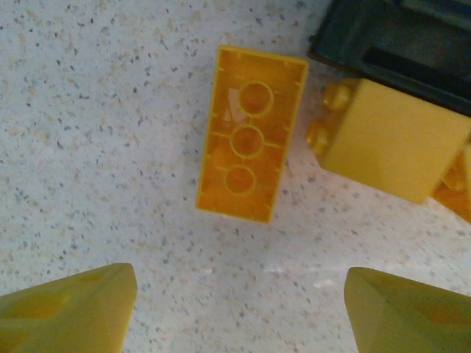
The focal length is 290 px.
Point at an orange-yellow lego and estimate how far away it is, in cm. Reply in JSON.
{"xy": [251, 132], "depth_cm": 11.1}
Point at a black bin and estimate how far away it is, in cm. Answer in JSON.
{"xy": [398, 37], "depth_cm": 7.8}
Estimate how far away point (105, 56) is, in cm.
12.6
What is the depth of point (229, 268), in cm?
15.2
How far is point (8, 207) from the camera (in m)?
0.157
